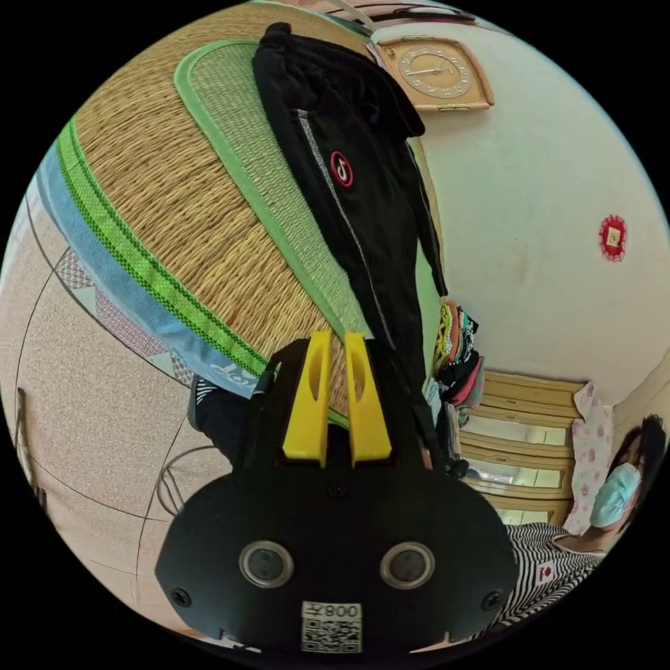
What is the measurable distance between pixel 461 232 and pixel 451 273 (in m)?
0.32

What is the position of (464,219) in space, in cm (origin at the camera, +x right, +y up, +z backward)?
(70.6, 68.6, -84.0)

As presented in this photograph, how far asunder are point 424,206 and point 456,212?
681 mm

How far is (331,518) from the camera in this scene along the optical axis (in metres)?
0.04

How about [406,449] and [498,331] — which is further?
[498,331]

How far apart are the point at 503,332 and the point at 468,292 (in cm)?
56.7

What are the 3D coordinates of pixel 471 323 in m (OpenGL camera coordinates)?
(0.937, 0.131, -1.199)

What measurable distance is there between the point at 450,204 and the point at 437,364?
3.243 ft

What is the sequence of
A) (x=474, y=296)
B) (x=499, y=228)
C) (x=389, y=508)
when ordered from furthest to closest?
(x=474, y=296) → (x=499, y=228) → (x=389, y=508)

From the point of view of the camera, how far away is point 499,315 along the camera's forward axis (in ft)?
4.04

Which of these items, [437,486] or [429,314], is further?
[429,314]

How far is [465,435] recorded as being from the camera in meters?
1.57

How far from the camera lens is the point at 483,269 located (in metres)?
1.02

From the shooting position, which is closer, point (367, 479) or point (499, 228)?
point (367, 479)

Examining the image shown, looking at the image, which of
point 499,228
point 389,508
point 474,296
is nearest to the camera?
point 389,508

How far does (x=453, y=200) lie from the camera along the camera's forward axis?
783mm

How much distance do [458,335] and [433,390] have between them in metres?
0.41

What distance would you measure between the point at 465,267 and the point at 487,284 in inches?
8.26

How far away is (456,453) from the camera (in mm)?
1117

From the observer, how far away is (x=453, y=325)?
1.19 m

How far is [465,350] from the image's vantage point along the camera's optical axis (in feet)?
3.62

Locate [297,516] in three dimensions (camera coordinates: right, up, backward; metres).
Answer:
(-0.011, -0.048, -0.041)

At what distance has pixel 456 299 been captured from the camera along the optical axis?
1.33m
